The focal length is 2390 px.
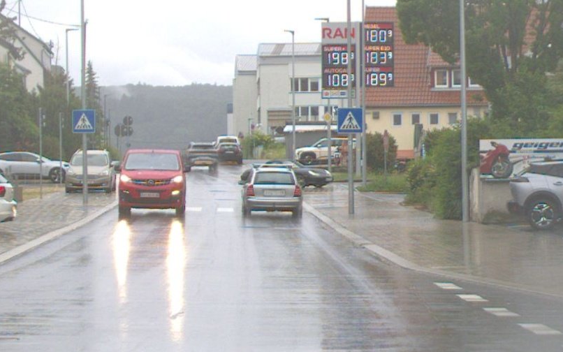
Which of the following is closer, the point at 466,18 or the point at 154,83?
the point at 466,18

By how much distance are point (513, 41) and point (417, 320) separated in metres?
8.84

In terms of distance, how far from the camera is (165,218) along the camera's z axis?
224 ft

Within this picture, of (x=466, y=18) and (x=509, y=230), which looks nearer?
(x=509, y=230)

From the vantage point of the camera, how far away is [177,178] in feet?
226

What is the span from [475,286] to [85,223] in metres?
50.0

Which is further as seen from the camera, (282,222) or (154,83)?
(154,83)

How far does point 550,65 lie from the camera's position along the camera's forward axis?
236ft

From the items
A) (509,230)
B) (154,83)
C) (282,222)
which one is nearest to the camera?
(509,230)

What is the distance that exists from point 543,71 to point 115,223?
54.0ft

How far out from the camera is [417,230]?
70.1m

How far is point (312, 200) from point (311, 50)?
4840 millimetres

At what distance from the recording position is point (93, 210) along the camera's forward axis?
80017mm

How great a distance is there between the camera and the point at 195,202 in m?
68.6

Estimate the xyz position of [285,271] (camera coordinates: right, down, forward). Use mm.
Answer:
(106, 2682, 67757)

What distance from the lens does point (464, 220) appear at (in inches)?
2390

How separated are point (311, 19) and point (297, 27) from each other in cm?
47

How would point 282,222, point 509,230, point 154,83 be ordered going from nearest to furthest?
1. point 509,230
2. point 282,222
3. point 154,83

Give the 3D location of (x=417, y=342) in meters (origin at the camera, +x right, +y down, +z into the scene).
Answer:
(3.96, 4.82, 69.68)

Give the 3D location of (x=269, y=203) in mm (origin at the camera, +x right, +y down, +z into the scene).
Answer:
(-321, 782, 67892)

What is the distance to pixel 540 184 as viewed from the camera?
52523mm

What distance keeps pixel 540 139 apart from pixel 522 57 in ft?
45.0

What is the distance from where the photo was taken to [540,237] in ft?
190
